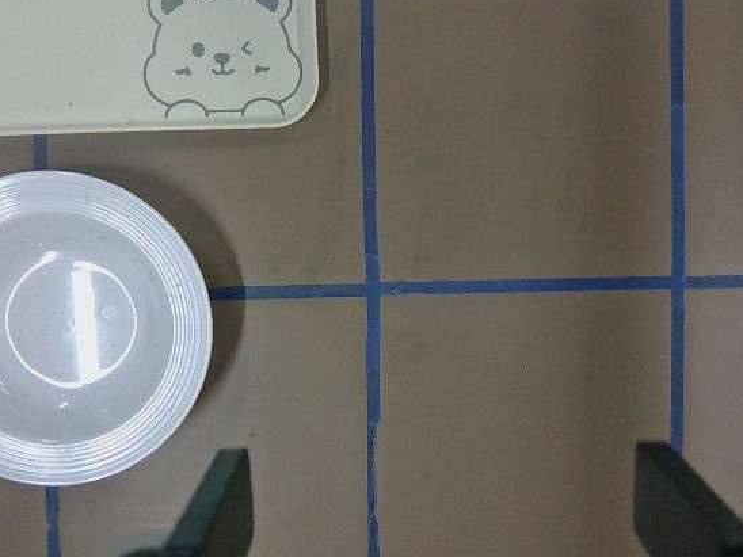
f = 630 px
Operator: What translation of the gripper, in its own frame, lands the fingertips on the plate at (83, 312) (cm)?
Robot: It's 24.1 centimeters to the left, 3.6 centimeters down and 30.4 centimeters forward in the gripper's frame.
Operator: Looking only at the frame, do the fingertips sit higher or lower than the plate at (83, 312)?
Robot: In the frame, the fingertips appear lower than the plate at (83, 312).
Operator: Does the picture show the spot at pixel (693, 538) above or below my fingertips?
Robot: In the picture, the spot at pixel (693, 538) is below the fingertips.
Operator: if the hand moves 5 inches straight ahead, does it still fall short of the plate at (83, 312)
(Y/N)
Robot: Y
